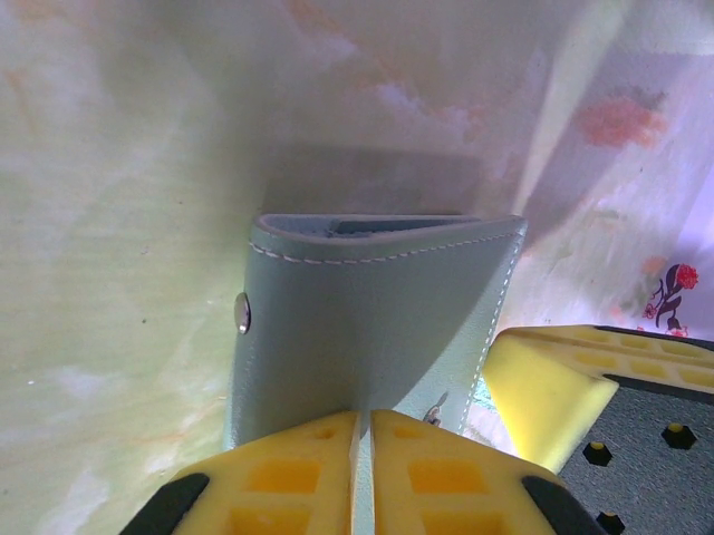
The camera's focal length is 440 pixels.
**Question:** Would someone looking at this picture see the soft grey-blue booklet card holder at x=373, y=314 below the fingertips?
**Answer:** no

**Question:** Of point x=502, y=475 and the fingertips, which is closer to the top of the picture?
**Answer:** the fingertips

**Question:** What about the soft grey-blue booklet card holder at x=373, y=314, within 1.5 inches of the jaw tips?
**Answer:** yes

